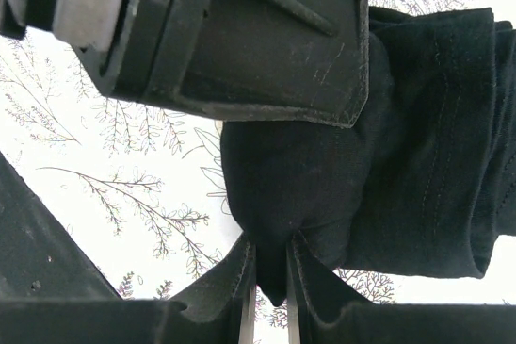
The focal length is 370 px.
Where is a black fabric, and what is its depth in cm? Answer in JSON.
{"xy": [448, 163], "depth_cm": 11.4}
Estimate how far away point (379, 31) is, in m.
0.122
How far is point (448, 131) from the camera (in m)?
0.112
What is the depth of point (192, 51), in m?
0.062
